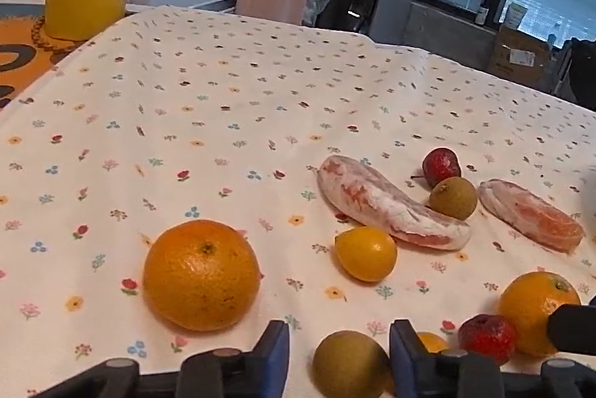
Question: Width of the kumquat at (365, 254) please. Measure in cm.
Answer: 2.9 cm.

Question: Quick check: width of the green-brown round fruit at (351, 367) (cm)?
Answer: 2.8 cm.

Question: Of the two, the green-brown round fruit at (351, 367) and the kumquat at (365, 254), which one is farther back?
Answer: The kumquat.

